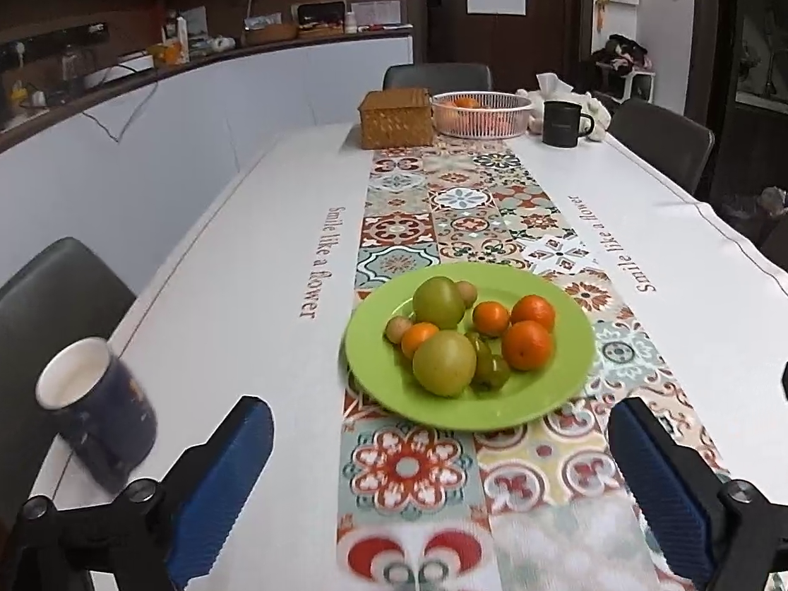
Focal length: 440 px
Q: Which side of the frame, left or right, is free of the black mug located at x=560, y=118?
A: left
Q: Is the horizontal gap from the black mug to the right edge bigger than half the image width?
A: no
Q: If the black mug were picked up and set down right beside the orange located at x=525, y=344, would it have moved mostly away from the camera or toward the camera?
A: toward the camera
